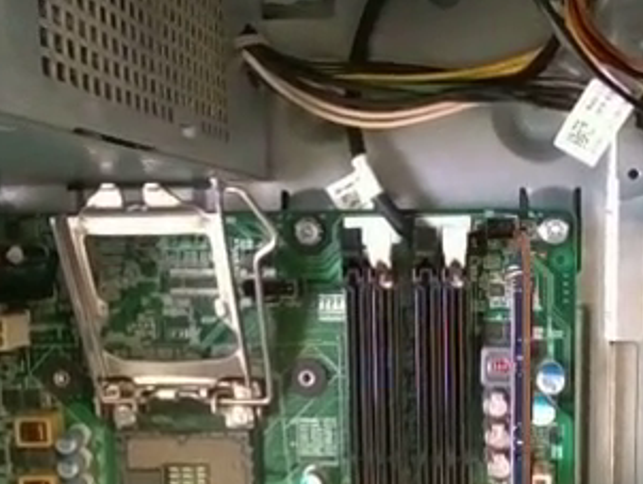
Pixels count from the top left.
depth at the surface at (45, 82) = 13.5 centimetres
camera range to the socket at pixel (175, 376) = 25.6 centimetres
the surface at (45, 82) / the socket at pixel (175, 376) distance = 13.6 centimetres
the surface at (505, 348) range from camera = 23.9 centimetres
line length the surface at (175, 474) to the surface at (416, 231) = 10.6 centimetres
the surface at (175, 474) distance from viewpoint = 26.2 centimetres
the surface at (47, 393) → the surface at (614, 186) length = 18.3 centimetres
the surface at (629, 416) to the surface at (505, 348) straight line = 5.1 centimetres
